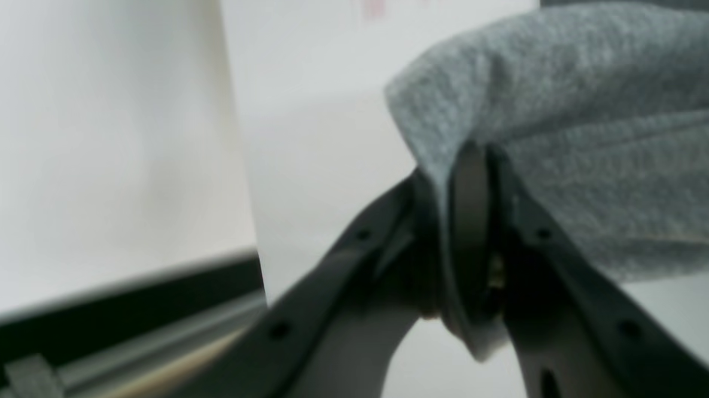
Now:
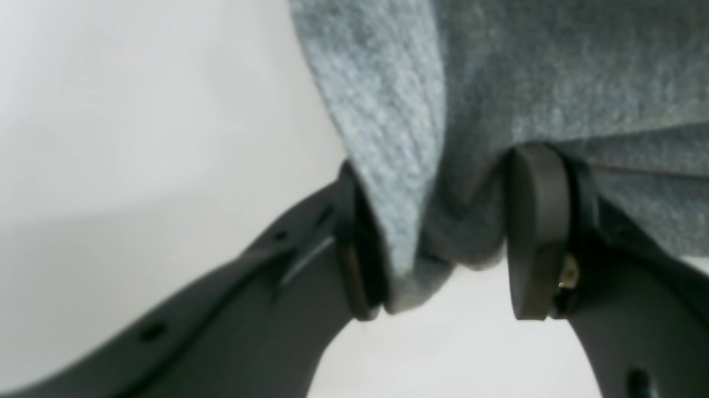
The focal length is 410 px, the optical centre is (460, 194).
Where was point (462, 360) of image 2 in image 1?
[503, 373]
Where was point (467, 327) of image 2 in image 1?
[506, 355]
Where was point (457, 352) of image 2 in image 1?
[500, 368]
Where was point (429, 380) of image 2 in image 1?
[486, 381]
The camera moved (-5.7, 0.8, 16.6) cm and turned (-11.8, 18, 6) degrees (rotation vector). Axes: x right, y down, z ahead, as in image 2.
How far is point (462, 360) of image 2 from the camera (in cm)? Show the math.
Same point in image 1: (503, 373)
Lens distortion: small
Corrected for the turn = (503, 373) rotated by (11.8, -18, -6) degrees = (387, 282)
Disparity in y = 282 - 360 = -78 px
Pixels from centre = 282 - 194 = 88 px
Depth = (focal length * move down - pixels from centre * move ahead) / disparity = (410 * 0.8 - 88 * 16.6) / (-78) = (328 - 1460.8) / (-78) = -1132.8 / (-78) = 14.5 cm
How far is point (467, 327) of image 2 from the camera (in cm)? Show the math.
Same point in image 1: (506, 355)
Lens distortion: small
Corrected for the turn = (506, 355) rotated by (11.8, -18, -6) degrees = (388, 265)
Disparity in x = 388 - 467 = -79 px
Pixels from centre = 388 - 460 = -72 px
Depth = (focal length * move right - pixels from centre * move ahead) / disparity = (410 * (-5.7) - (-72) * 16.6) / (-79) = (-2337 - (-1195.2)) / (-79) = -1141.8 / (-79) = 14.5 cm
